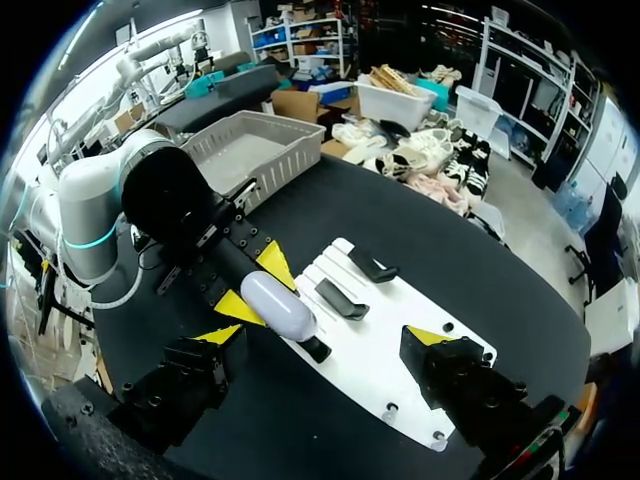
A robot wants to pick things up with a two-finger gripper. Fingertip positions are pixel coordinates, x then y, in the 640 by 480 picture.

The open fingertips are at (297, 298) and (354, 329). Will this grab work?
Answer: No

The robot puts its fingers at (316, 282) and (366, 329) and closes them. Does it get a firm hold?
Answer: Yes

